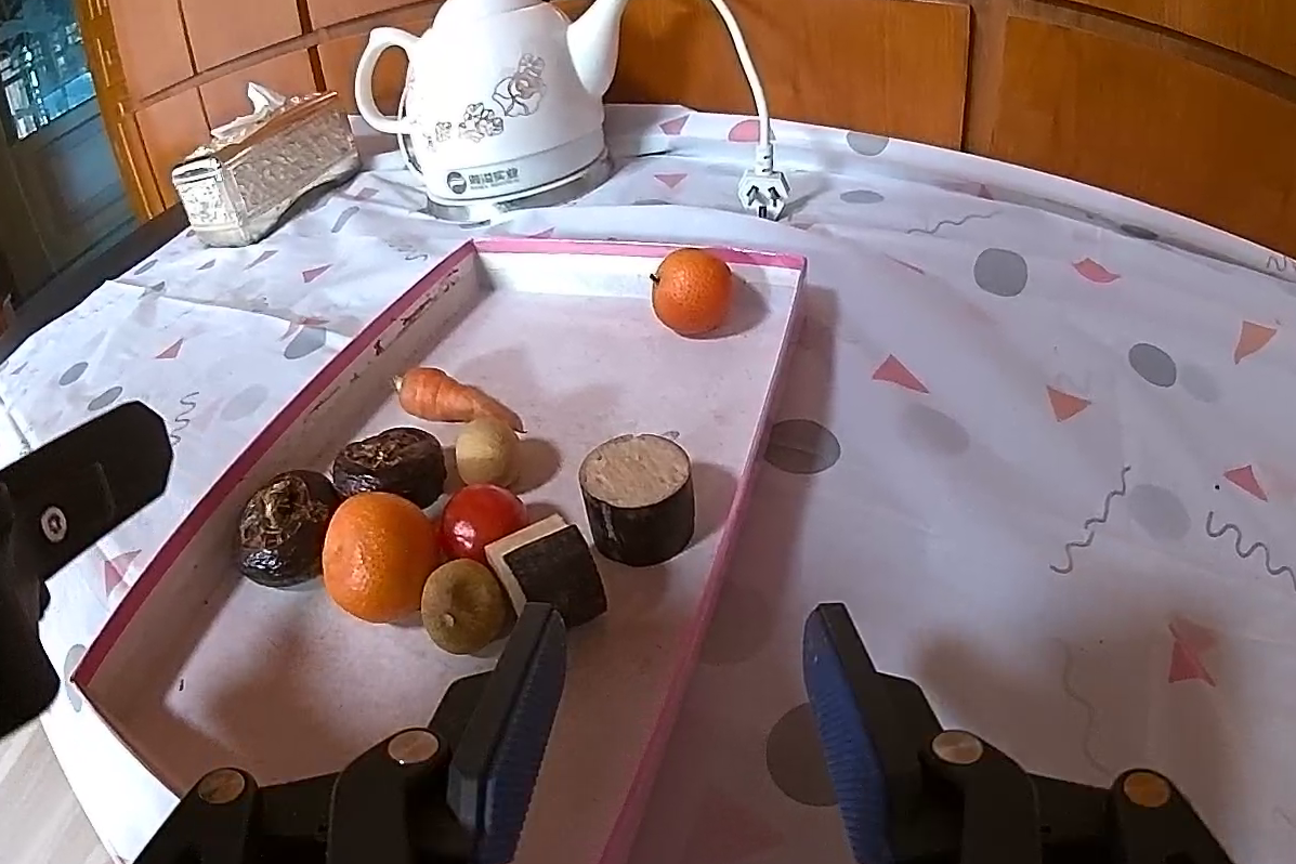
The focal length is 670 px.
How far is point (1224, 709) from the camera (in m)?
0.151
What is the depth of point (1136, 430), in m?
0.252
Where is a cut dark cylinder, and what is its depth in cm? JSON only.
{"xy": [640, 498], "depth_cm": 19.3}
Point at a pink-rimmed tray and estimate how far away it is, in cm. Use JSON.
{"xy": [207, 669], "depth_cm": 17.8}
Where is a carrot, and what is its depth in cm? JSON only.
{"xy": [429, 391], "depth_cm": 25.9}
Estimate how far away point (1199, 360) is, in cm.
28.4
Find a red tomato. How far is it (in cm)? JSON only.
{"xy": [478, 518], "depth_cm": 19.6}
